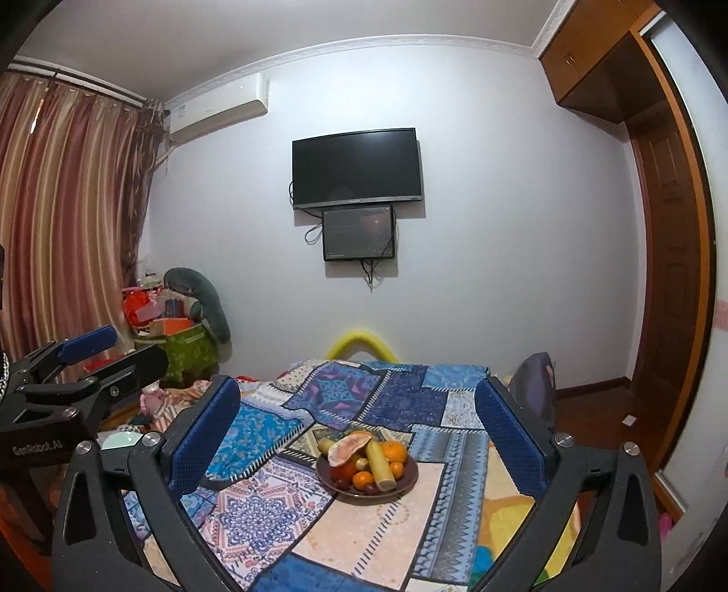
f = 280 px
The distance between the camera and the surface at (307, 204) comes out to 5.0 feet.
The surface at (130, 247) sits 5.2 feet from the camera.
Comparing the surface at (552, 100) and the surface at (259, 456), the more distant object is the surface at (552, 100).
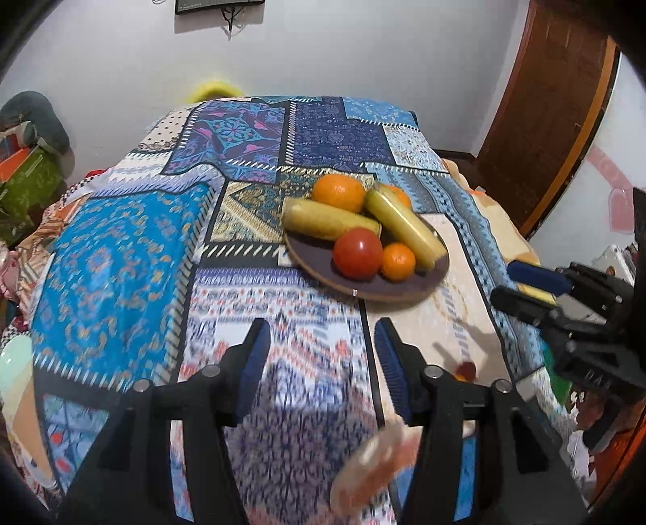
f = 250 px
The distance between the camera and the surface at (173, 216) comes out to 0.9 feet.
The surface at (370, 426) sits 0.5 feet from the camera.
Comparing the surface at (379, 57) and the surface at (468, 151), the more distant object is the surface at (468, 151).
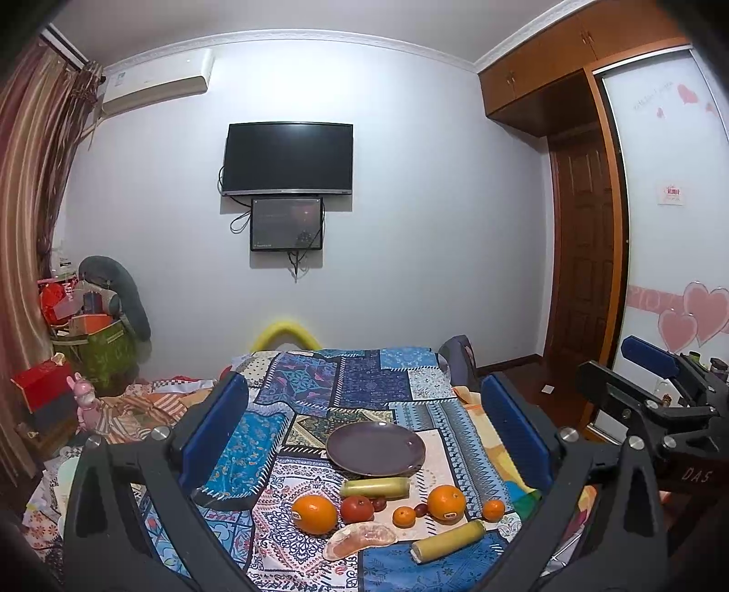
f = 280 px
The distance between the camera and the surface at (378, 528) comes out to 1.0 feet.
The surface at (431, 294) sits 5.9 feet from the camera.
Comparing the surface at (488, 313) and the surface at (296, 372), the more distant object is the surface at (488, 313).
